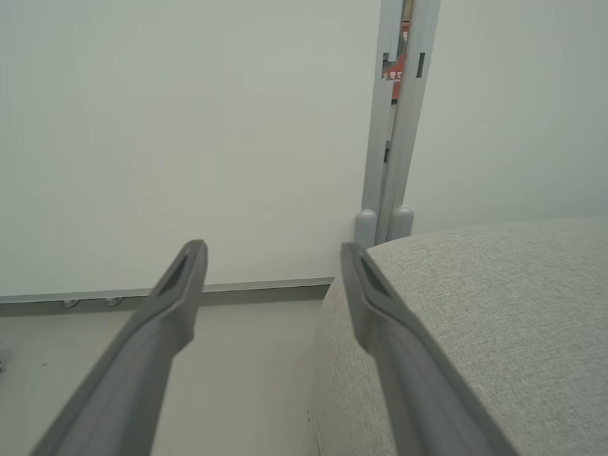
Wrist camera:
Estimate, in the real 3D scene, the distance from the spot at (x=29, y=320) to the spot at (x=503, y=198). Answer in millimeters. Just the number.
1132
Can you tell how far the spot at (x=182, y=46) is from the camera, in millimeters? Just the number.
519
I want to know how far the spot at (x=305, y=171) is from the camera. Answer in millimeters. Just the number.
651
What's nearer the camera in this picture, the spot at (x=318, y=352) or the spot at (x=29, y=320)?
spot at (x=318, y=352)
